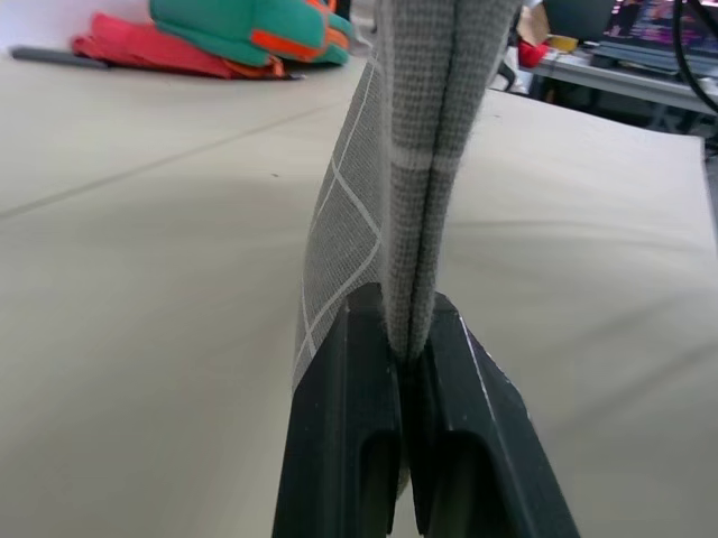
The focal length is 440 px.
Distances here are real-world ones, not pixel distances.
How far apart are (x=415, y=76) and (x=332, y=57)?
0.648 metres

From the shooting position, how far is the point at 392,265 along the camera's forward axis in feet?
0.205

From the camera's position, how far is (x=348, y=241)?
0.110 meters

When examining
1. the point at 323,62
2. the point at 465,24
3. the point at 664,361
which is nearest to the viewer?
the point at 465,24

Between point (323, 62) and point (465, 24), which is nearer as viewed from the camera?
point (465, 24)

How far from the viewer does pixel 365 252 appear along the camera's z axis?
102mm

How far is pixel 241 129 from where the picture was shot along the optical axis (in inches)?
15.90

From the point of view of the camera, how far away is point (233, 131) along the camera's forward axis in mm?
396

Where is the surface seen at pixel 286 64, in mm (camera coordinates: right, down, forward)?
(-100, -292, 623)

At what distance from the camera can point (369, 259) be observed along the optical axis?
99 millimetres

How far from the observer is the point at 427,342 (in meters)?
0.067

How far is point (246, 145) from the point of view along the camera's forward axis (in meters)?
0.371

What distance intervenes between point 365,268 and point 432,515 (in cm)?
5.2

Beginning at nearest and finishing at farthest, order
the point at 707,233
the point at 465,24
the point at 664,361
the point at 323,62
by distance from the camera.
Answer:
the point at 465,24
the point at 664,361
the point at 707,233
the point at 323,62

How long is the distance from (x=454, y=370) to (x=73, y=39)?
69.8cm

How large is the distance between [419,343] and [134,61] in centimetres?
62.1

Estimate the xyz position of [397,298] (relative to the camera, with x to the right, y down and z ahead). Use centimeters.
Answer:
(0.6, 0.4, 6.4)

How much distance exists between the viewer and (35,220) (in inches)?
9.65

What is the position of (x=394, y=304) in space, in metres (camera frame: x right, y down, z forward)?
(0.005, 0.005, 0.064)

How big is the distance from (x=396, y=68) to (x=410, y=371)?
43mm

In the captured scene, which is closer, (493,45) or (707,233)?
(493,45)

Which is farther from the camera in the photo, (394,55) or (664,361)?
(664,361)

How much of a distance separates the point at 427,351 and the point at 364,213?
0.050 metres
